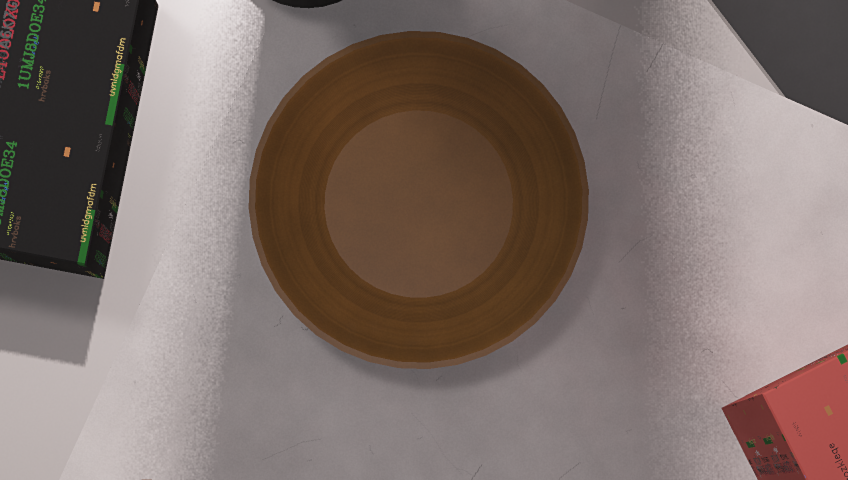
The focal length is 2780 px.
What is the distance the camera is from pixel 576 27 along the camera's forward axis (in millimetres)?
1319

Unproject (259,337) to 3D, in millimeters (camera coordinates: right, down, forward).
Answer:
(-77, 46, 1304)

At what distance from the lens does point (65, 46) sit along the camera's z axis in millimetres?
1243

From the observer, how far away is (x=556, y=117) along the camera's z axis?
4.237 ft

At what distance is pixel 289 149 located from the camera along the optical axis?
4.253 ft

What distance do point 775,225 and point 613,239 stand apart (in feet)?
0.251

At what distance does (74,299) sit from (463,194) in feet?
0.620

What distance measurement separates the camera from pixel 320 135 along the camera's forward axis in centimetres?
130.4

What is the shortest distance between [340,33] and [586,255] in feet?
0.514

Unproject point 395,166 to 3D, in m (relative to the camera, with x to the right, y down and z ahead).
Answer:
(-0.013, -0.035, 1.308)

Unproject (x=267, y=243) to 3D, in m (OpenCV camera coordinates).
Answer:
(-0.072, 0.002, 1.286)

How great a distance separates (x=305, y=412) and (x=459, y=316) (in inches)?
3.35

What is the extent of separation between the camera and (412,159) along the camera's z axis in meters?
1.309

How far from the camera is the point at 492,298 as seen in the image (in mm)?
1296

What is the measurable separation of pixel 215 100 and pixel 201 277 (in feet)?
0.276

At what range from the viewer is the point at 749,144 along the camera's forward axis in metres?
1.314

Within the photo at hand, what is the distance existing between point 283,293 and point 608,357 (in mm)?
156

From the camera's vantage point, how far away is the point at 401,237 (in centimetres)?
130.5
